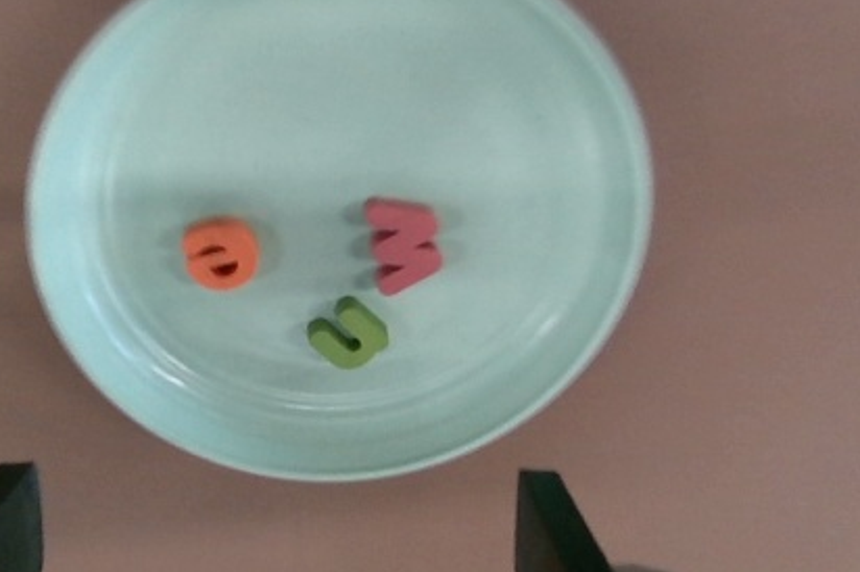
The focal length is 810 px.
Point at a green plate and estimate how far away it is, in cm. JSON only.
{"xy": [335, 21], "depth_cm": 25.3}
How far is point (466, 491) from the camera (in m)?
0.346
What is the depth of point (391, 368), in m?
0.309
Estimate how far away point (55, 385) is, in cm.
31.3
